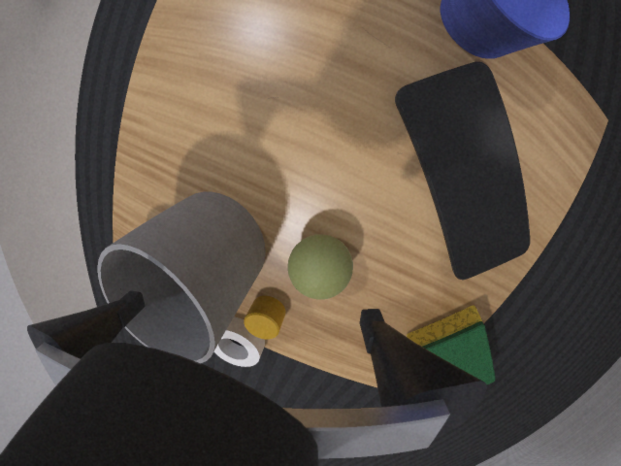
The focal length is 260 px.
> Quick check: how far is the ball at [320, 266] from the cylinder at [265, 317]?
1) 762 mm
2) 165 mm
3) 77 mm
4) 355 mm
3
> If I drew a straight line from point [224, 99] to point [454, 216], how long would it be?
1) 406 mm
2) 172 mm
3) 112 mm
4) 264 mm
2
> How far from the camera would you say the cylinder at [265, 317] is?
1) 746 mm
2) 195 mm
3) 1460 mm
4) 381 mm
2
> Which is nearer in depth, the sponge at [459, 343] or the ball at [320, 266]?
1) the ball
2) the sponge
1
